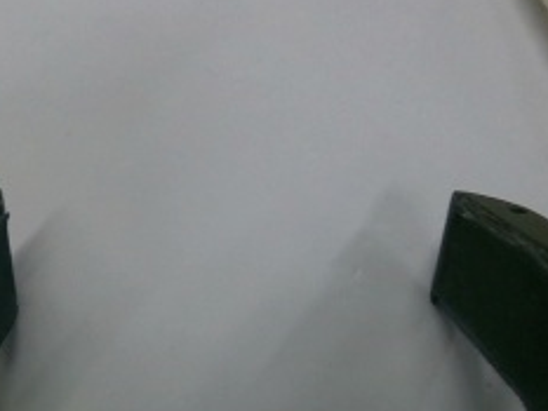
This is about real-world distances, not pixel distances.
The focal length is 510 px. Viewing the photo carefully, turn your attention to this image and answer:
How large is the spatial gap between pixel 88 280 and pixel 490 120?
100 millimetres

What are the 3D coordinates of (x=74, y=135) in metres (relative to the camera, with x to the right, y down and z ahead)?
(-0.045, -0.016, 0.111)

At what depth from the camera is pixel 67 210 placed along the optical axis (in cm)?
10.3

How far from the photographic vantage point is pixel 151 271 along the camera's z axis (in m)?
0.100

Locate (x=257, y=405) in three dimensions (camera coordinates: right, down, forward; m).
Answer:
(-0.003, 0.037, 0.092)

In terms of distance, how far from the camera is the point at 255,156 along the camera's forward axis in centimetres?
11.6

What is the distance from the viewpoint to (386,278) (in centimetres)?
10.8

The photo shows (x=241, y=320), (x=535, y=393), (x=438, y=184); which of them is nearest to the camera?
(x=535, y=393)

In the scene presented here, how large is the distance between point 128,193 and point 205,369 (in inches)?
1.60

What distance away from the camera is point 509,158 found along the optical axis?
5.00 inches

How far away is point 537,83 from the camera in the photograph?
13.9 centimetres

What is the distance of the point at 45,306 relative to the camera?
0.093 m

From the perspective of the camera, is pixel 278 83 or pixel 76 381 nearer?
pixel 76 381

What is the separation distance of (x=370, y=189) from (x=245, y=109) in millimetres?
34

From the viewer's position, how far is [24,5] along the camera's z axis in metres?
0.126

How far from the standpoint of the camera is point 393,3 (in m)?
0.144

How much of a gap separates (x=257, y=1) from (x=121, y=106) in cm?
4.8

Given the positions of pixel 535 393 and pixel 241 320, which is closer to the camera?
pixel 535 393

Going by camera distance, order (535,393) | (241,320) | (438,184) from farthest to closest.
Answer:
(438,184), (241,320), (535,393)

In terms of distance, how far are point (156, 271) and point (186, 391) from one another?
0.024m

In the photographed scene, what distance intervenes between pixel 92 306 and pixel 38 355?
13 millimetres

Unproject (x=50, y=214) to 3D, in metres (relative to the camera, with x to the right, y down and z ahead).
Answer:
(-0.047, 0.002, 0.101)

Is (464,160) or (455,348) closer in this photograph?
(455,348)
